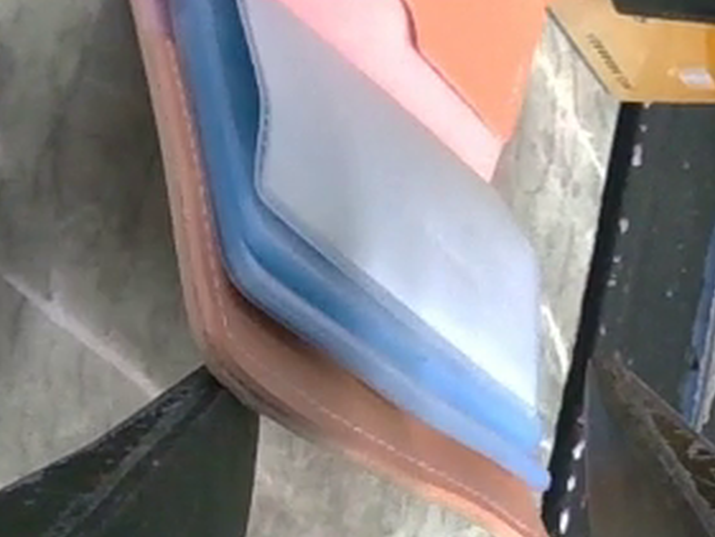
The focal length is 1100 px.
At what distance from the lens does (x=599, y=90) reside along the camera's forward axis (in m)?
0.290

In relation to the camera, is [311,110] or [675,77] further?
[675,77]

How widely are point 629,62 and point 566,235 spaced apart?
0.157 ft

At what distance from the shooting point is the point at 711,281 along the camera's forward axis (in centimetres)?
34.5

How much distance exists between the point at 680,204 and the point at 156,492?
260mm

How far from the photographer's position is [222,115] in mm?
152

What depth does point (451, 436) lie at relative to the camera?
18.1 cm

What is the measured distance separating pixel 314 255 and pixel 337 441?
0.086 ft

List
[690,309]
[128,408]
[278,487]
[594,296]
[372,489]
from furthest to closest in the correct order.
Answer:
[690,309]
[594,296]
[372,489]
[278,487]
[128,408]

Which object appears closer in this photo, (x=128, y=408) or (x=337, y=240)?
(x=337, y=240)

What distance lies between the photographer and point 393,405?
16.8cm

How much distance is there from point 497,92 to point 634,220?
0.082 metres

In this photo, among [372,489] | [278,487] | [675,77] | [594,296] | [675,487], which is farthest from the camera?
[594,296]

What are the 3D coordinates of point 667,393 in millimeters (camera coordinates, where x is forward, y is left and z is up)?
(333, -97, -39)

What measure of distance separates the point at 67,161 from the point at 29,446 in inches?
1.72

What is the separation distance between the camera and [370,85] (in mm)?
206

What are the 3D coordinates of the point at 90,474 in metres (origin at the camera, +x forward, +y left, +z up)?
(0.102, 0.024, -0.019)

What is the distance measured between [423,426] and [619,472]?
75 millimetres

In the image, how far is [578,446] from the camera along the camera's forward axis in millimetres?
294

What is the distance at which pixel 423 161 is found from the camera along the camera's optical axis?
0.668ft

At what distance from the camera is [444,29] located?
23.2cm

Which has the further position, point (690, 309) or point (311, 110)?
point (690, 309)

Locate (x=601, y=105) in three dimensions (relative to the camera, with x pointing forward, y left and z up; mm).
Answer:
(292, -67, 44)
